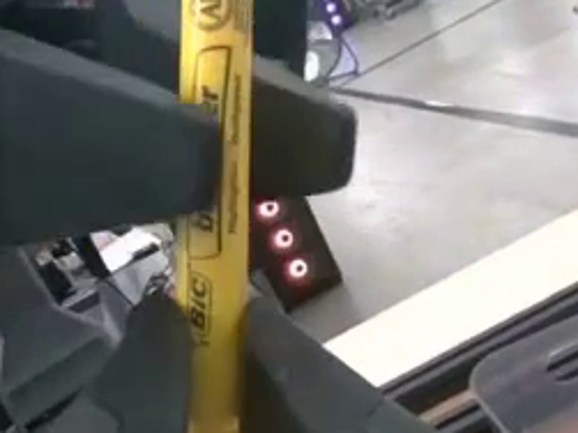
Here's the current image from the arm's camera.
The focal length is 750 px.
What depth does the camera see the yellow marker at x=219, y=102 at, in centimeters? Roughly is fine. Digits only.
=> 10
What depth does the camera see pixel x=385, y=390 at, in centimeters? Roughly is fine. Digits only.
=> 52
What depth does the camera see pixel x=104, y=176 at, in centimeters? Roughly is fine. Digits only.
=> 10
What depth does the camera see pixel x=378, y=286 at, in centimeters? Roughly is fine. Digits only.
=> 259
